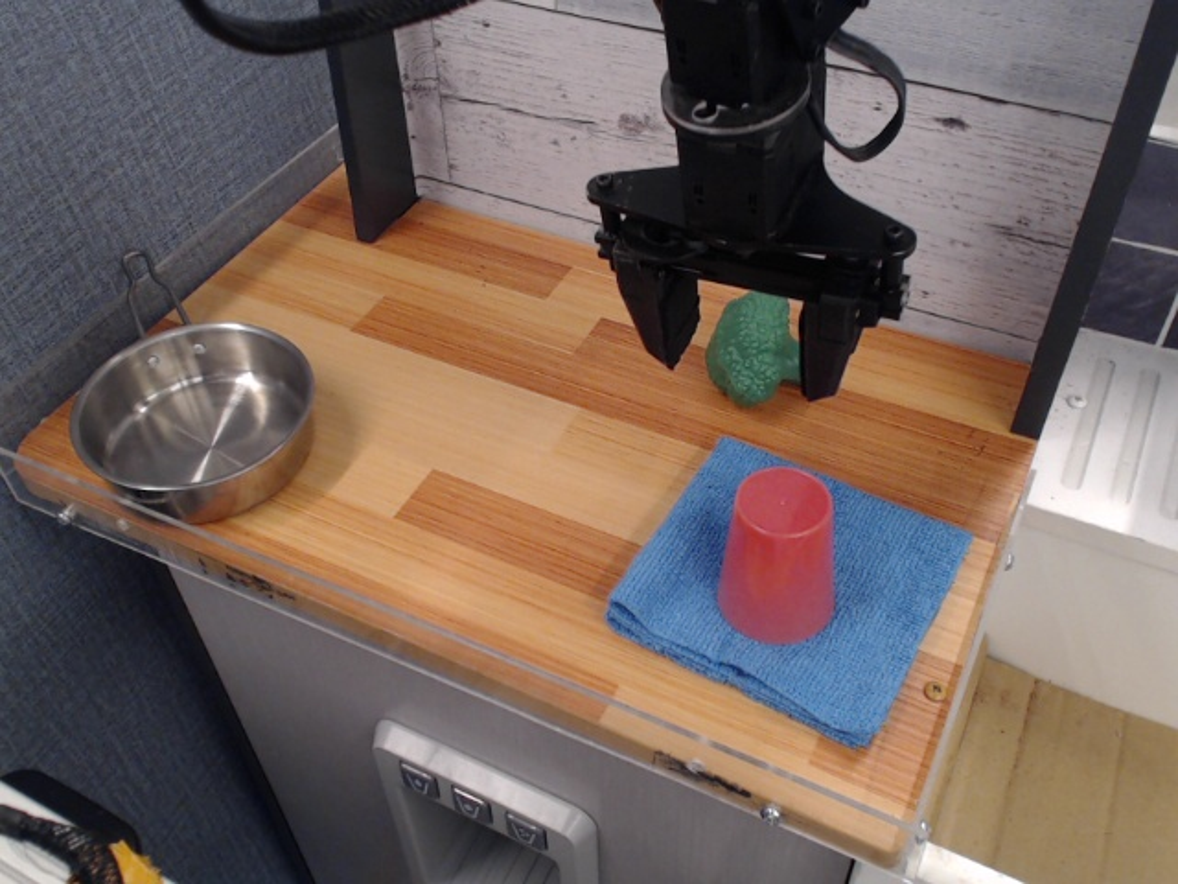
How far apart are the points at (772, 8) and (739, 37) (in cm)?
1.0
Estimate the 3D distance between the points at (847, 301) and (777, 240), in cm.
2.7
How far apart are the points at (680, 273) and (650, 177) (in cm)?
3.2
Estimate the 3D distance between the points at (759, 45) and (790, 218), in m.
0.065
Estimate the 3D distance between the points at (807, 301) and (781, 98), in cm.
6.7
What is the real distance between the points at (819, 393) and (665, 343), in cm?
5.5
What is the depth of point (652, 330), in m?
0.377
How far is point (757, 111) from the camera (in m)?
0.291
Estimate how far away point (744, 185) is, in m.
0.313
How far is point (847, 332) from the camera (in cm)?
33.5
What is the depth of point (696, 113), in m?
0.295
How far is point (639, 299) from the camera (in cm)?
36.6
